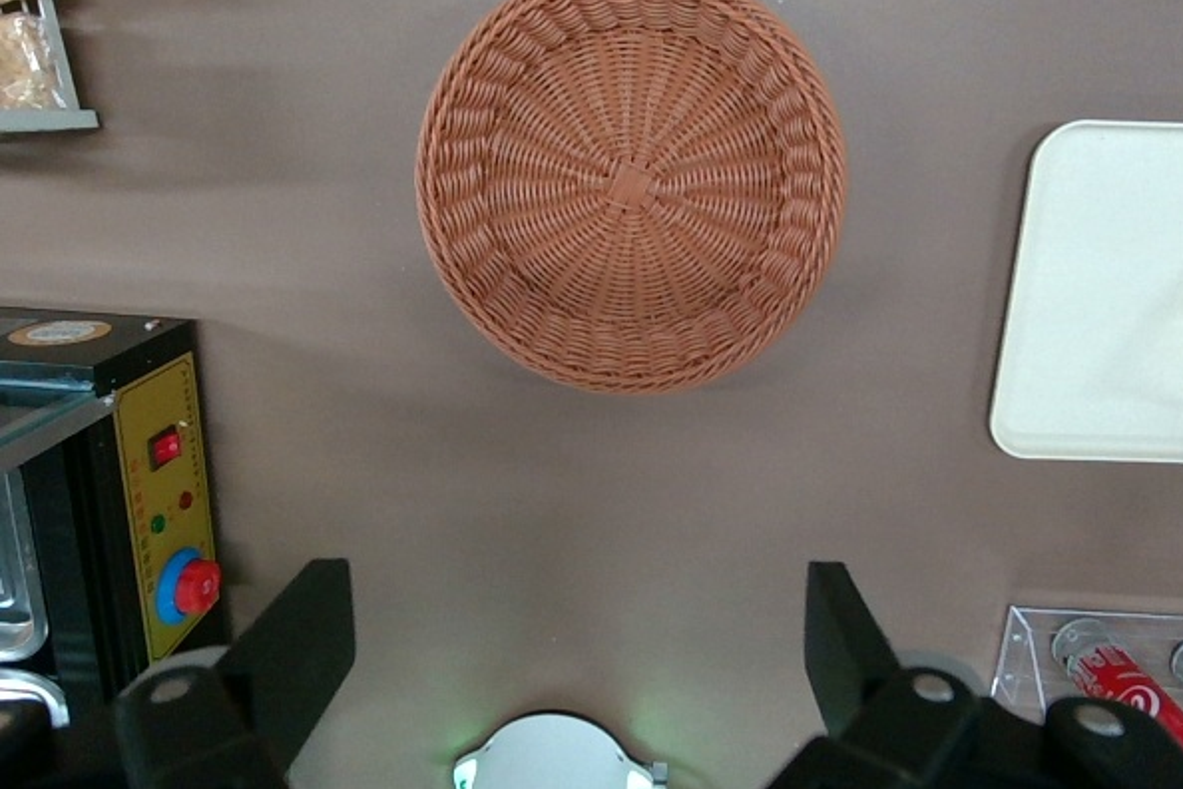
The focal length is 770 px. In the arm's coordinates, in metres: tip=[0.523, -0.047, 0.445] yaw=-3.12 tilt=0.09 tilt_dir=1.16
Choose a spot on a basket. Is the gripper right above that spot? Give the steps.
Basket: pixel (630, 160)
Where the gripper would land: (645, 252)
Gap right in the image: about -0.011 m
Gap up in the image: about 0.068 m
Image right, in the arm's axes = (cos(yaw), sin(yaw)) = (cos(-3.12), sin(-3.12)) = (-1.000, -0.022)
Image up, in the arm's axes = (-sin(yaw), cos(yaw)) = (0.022, -1.000)
Move = gap right * image right + gap up * image up = -0.011 * (-1.000, -0.022) + 0.068 * (0.022, -1.000) = (0.012, -0.068) m
Target = tip + move = (0.523, -0.047) + (0.012, -0.068) = (0.535, -0.115) m
Distance to move = sqrt(0.012^2 + (-0.068)^2) = 0.069 m
Lined up (within 0.02 m)? 0.069 >= 0.02, so no
